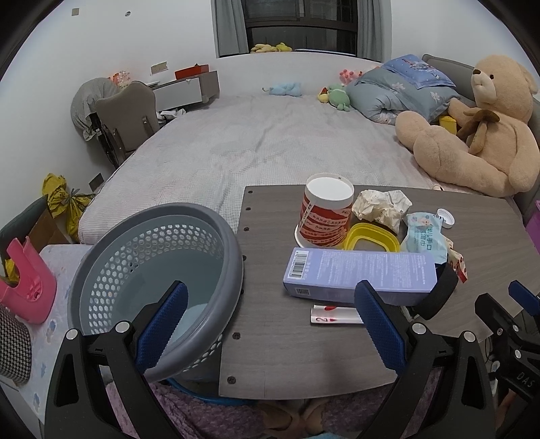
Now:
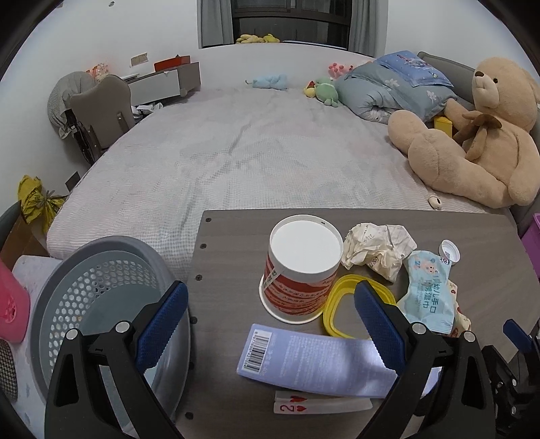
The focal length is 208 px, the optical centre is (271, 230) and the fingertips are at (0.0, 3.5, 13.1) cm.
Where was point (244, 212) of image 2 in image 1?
[279, 187]
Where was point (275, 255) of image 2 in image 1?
[310, 191]
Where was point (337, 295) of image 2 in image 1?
[353, 241]
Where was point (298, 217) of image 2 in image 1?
[323, 176]
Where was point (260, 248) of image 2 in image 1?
[293, 209]
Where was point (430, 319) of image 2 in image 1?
[427, 256]
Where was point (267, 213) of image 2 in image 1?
[297, 187]
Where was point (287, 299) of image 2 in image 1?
[318, 229]
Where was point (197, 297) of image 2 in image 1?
[246, 241]
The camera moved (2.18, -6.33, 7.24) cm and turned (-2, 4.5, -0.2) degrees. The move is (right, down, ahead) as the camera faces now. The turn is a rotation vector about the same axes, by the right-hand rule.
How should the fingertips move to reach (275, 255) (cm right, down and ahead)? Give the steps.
Match in image 1: (310, 191)
Lens distortion: small
With the camera's turn undone = (310, 191) rotated by (2, -4.5, 0.2) degrees = (294, 184)
Disparity in y = 184 - 255 = -71 px
Pixels from centre = 184 - 230 = -46 px
Depth = (focal length · move down - pixels from centre · move ahead) / disparity = (208 · (-6.33) - (-46) · 7.24) / (-71) = (-1316.64 - (-333.04)) / (-71) = -983.6 / (-71) = 13.9 cm
Right of the camera = (x - centre x) · depth / focal length = (275 - 271) · 13.9 / 208 = 0.3 cm
Down from the camera = (y - centre y) · depth / focal length = (255 - 230) · 13.9 / 208 = 1.7 cm
Offset = (right, down, depth) - fingertips = (0.3, 1.7, 13.9) - (0.0, 3.5, 13.1) = (0.3, -1.8, 0.8) cm
Between the fingers? maybe
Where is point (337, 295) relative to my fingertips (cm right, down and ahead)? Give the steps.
Match in image 1: (353, 241)
Lens distortion: too large to triangulate
Depth by eye ≈ 19.2 cm
Right of the camera ≈ 6.6 cm
Down from the camera ≈ 6.5 cm
Offset = (right, down, depth) - fingertips = (6.6, 6.5, 19.2) - (0.0, 3.5, 13.1) = (6.6, 3.0, 6.1) cm
Between the fingers? no
